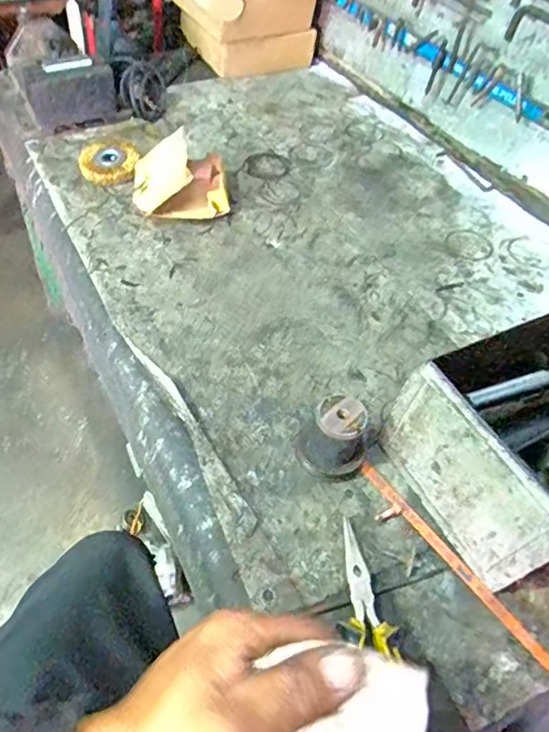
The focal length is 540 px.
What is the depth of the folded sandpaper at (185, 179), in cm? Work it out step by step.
Opposite edges: (131, 195), (228, 195)
Actual span across the line of sight ≈ 15.0 cm
Span in the image = 228 - 131 = 97 px
Depth = focal length · actual span / span in the image = 540 · 15.0 / 97 = 83.5 cm
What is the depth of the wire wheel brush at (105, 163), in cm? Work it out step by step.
Opposite edges: (77, 159), (139, 159)
Actual span across the line of sight ≈ 10.3 cm
Span in the image = 139 - 77 = 62 px
Depth = focal length · actual span / span in the image = 540 · 10.3 / 62 = 89.7 cm
